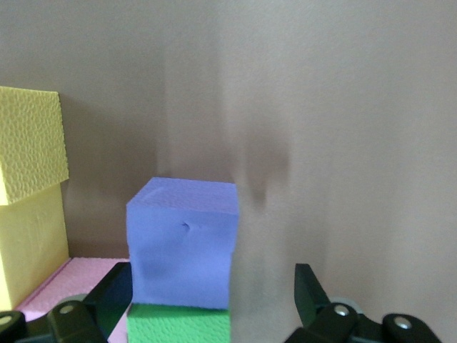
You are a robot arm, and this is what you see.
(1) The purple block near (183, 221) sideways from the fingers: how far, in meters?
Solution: left 0.014 m
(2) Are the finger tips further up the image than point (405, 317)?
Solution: yes
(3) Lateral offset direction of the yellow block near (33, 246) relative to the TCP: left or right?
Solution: left
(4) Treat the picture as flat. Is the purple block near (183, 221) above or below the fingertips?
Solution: above
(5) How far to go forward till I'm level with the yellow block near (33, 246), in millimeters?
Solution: 11 mm
